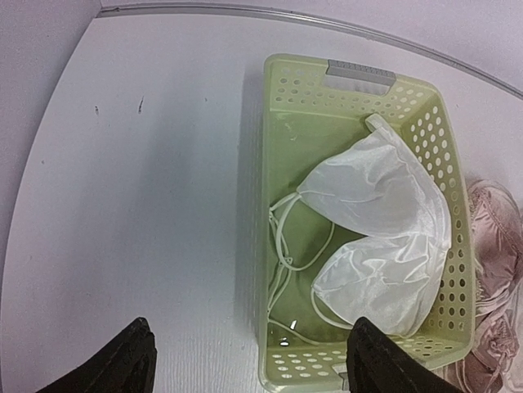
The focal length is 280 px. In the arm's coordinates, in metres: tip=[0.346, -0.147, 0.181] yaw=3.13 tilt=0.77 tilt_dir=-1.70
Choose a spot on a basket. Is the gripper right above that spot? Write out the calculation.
Basket: pixel (313, 120)
Going straight down, the gripper lands at: (232, 302)
Offset right in the picture ≈ 0.091 m
Offset up in the picture ≈ 0.203 m
Picture right, in the arm's axes = (cos(yaw), sin(yaw)) = (cos(3.13), sin(3.13)) = (-1.000, 0.012)
Picture up, in the arm's axes = (-sin(yaw), cos(yaw)) = (-0.012, -1.000)
Move = offset right × picture right + offset up × picture up = 0.091 × (-1.000, 0.012) + 0.203 × (-0.012, -1.000) = (-0.093, -0.202) m
Goal = tip + move = (0.346, -0.147) + (-0.093, -0.202) = (0.253, -0.349) m
Distance to move = √((-0.093)² + (-0.202)²) = 0.222 m
Lined up (within 0.02 m)? 0.222 ≥ 0.02, so no
